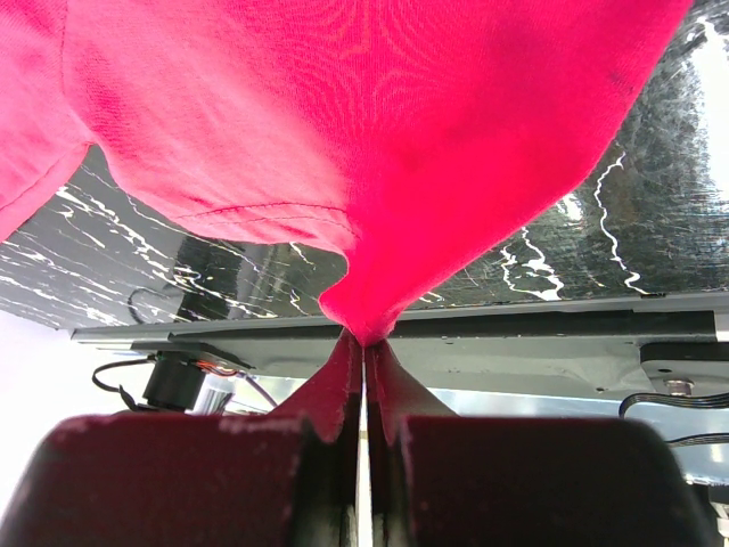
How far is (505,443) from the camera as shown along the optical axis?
1.30 inches

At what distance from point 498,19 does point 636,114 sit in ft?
0.142

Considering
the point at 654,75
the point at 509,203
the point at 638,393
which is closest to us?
the point at 654,75

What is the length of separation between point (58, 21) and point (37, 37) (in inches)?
0.46

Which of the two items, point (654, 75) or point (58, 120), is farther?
point (58, 120)

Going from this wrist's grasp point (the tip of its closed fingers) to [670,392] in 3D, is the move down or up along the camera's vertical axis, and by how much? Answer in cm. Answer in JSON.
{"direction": "down", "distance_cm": 4.7}

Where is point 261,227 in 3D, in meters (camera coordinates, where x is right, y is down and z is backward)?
(-0.044, -0.021, -0.182)

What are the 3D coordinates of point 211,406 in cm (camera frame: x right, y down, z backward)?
(-31.2, 25.3, -87.8)

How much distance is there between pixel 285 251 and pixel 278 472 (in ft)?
0.656

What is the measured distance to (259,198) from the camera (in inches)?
6.67

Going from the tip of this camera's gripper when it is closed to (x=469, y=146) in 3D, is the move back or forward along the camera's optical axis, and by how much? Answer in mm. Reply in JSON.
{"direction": "back", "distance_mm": 25}

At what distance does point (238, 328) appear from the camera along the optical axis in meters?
0.404

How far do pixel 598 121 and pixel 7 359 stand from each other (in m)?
0.850

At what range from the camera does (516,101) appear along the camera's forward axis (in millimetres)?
110

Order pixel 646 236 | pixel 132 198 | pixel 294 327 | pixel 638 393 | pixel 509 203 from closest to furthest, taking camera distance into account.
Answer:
pixel 509 203 → pixel 646 236 → pixel 132 198 → pixel 638 393 → pixel 294 327

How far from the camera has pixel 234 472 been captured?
3.2 cm

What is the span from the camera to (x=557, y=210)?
14.8 cm

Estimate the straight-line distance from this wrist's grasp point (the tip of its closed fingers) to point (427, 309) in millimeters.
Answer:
120

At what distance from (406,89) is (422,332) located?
0.664 ft

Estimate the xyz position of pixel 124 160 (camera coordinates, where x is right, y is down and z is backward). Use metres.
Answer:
(-0.082, -0.040, -0.148)

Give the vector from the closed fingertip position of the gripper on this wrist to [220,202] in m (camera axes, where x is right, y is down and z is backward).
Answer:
(-0.055, -0.049, -0.021)

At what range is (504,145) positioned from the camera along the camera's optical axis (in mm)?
121

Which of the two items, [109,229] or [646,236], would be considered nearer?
[646,236]

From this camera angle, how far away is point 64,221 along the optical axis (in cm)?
25.9

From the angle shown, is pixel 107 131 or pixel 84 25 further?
pixel 107 131

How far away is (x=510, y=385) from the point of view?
0.347 meters

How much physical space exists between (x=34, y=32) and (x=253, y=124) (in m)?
0.061
